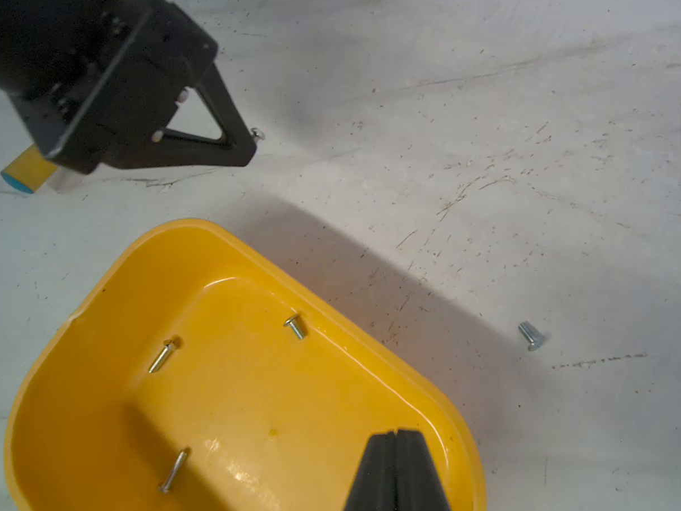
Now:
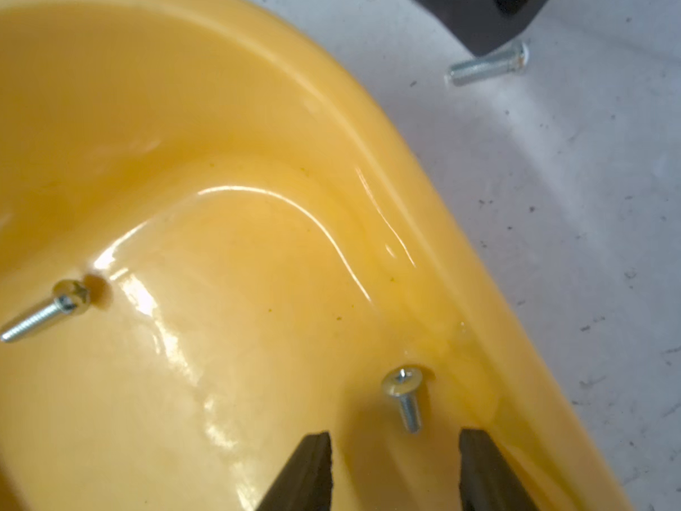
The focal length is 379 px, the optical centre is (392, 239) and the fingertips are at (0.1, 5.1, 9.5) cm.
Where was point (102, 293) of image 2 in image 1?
[180, 342]
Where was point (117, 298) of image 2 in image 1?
[186, 341]
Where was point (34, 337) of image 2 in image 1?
[161, 367]
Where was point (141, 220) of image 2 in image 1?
[186, 308]
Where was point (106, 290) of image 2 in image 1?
[181, 340]
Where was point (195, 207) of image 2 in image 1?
[204, 294]
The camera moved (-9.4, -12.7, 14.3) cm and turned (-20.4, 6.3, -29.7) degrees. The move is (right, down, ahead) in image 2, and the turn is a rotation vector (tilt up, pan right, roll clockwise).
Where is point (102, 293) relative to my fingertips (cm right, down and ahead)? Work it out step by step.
In image 1: (180, 342)
Lens distortion: small
Without the rotation = (180, 342) rotated by (20.4, -6.3, 29.7) degrees = (128, 72)
Disparity in y = 72 - 293 = -221 px
Pixels from centre = 72 - 239 = -167 px
Depth = (focal length * move down - pixels from centre * move ahead) / disparity = (379 * (-12.7) - (-167) * 14.3) / (-221) = (-4813.3 - (-2388.1)) / (-221) = -2425.2 / (-221) = 11.0 cm
Right of the camera = (x - centre x) * depth / focal length = (102 - 392) * 11.0 / 379 = -8.4 cm
Down from the camera = (y - centre y) * depth / focal length = (293 - 239) * 11.0 / 379 = 1.6 cm
From the fingertips = (right, down, depth) - fingertips = (-8.4, 1.6, 11.0) - (0.1, 5.1, 9.5) = (-8.5, -3.5, 1.5) cm
Between the fingers? no
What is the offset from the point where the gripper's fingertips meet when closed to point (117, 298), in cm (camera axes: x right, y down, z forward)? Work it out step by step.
In image 1: (186, 341)
Lens distortion: small
Without the rotation = (186, 341) rotated by (20.4, -6.3, 29.7) degrees = (135, 75)
Disparity in y = 75 - 298 = -223 px
Pixels from centre = 75 - 239 = -164 px
Depth = (focal length * move down - pixels from centre * move ahead) / disparity = (379 * (-12.7) - (-164) * 14.3) / (-223) = (-4813.3 - (-2345.2)) / (-223) = -2468.1 / (-223) = 11.1 cm
Right of the camera = (x - centre x) * depth / focal length = (117 - 392) * 11.1 / 379 = -8.1 cm
Down from the camera = (y - centre y) * depth / focal length = (298 - 239) * 11.1 / 379 = 1.7 cm
From the fingertips = (right, down, depth) - fingertips = (-8.1, 1.7, 11.1) - (0.1, 5.1, 9.5) = (-8.2, -3.4, 1.6) cm
Between the fingers? no
